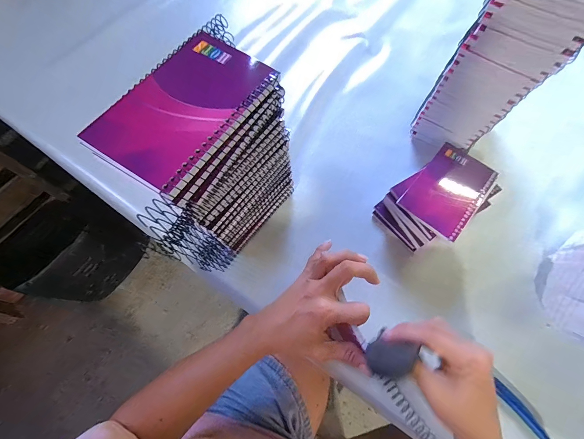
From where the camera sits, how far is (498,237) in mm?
389

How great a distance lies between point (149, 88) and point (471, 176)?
0.379m

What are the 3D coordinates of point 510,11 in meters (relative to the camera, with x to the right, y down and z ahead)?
(0.205, -0.196, 0.256)

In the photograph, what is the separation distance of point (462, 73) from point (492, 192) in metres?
0.154

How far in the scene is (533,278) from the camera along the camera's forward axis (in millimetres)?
365

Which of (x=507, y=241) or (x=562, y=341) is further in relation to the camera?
(x=507, y=241)

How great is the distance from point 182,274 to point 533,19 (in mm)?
1143

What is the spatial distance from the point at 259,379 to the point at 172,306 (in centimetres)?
77.9

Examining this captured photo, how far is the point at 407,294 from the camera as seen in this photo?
13.97 inches

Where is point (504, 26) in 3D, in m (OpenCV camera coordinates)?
(0.209, -0.190, 0.267)

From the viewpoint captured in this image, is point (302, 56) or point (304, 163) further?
point (302, 56)

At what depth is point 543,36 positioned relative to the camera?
0.841ft

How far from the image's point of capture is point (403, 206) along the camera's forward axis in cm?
34.5

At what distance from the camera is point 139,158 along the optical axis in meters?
0.190

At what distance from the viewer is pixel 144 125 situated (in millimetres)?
192

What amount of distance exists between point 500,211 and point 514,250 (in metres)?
0.057

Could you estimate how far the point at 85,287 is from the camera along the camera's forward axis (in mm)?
911

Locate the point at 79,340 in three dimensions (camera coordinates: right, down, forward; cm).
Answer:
(-77.6, 44.1, 99.5)

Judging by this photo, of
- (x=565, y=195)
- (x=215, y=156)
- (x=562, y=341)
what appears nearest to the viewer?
(x=215, y=156)

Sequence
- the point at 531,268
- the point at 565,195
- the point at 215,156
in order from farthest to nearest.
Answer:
the point at 565,195
the point at 531,268
the point at 215,156

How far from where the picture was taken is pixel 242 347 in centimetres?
28.3

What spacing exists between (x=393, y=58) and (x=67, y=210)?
112.4 cm

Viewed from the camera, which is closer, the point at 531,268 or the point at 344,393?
the point at 531,268
